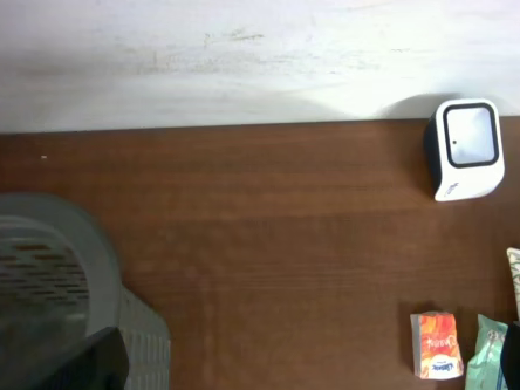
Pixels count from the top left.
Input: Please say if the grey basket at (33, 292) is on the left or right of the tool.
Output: left
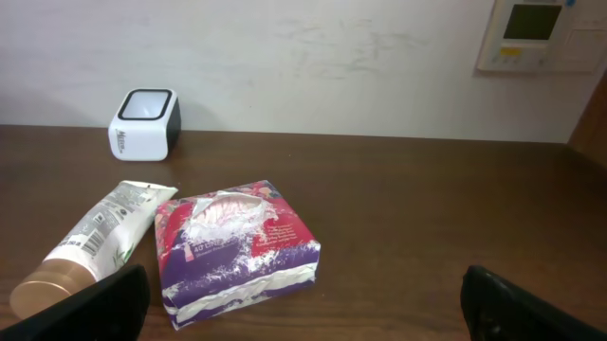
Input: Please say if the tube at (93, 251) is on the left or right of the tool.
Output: left
